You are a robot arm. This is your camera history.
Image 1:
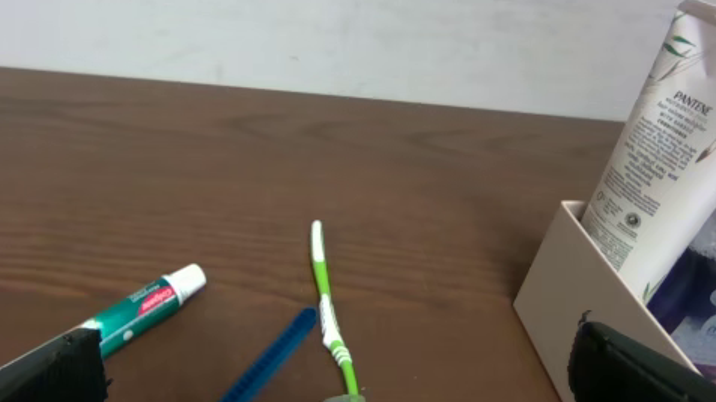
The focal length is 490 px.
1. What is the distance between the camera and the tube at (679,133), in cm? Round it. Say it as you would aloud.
Twenty-four centimetres.
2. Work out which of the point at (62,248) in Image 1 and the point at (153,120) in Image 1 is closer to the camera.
The point at (62,248) in Image 1.
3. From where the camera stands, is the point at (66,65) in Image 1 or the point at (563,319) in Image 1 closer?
The point at (563,319) in Image 1.
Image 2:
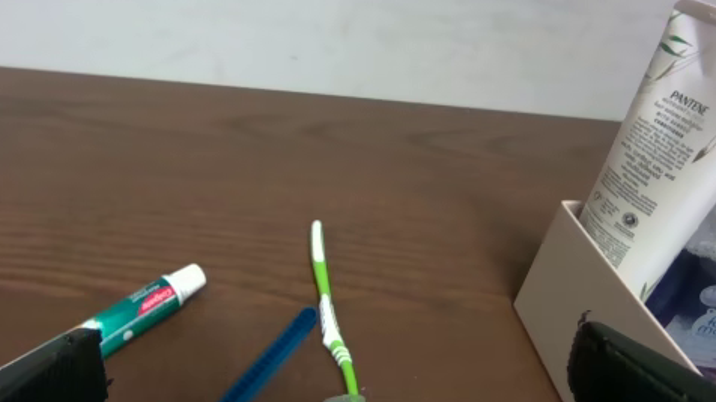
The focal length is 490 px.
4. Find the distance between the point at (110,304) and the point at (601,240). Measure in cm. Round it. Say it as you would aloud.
Thirty centimetres.
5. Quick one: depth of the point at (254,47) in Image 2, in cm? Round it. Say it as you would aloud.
Fifty-seven centimetres.
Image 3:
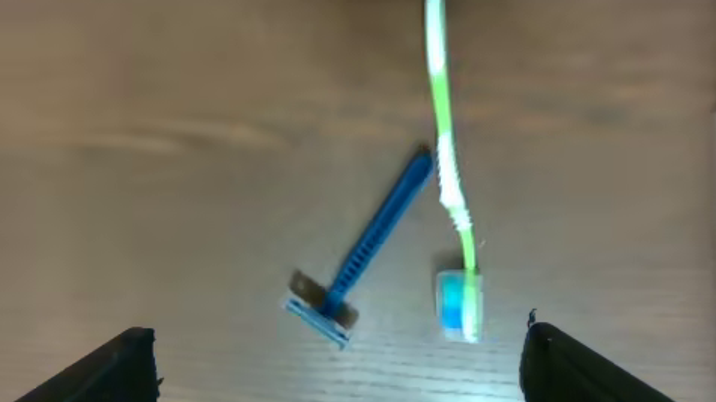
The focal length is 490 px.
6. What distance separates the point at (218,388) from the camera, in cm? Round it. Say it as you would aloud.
Thirty centimetres.
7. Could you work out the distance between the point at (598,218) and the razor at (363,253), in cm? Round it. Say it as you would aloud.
Thirteen centimetres.
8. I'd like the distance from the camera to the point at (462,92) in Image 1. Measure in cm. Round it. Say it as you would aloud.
Sixty-three centimetres.
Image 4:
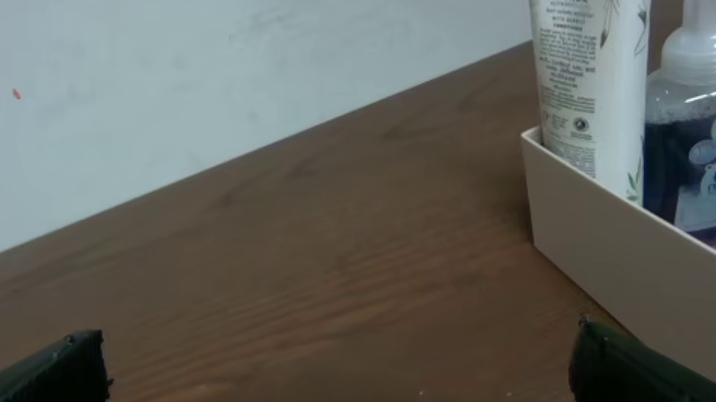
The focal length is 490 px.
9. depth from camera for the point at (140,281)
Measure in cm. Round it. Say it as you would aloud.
Forty-six centimetres.
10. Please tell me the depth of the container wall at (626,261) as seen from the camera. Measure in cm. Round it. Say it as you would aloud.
Twenty-five centimetres.
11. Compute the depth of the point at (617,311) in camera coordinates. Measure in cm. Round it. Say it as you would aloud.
Twenty-eight centimetres.
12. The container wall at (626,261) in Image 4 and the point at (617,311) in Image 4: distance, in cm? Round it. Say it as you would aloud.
Four centimetres.
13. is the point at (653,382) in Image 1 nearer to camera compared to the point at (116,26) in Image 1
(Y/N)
Y.
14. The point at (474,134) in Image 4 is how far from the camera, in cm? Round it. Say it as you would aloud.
Fifty centimetres.
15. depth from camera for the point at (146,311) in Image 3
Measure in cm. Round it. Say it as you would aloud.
Thirty centimetres.
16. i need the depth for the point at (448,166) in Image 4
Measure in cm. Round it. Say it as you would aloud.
Forty-seven centimetres.
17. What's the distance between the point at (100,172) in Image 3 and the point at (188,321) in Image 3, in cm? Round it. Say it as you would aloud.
Eleven centimetres.
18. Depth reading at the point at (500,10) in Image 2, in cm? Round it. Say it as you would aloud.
Fifty-eight centimetres.
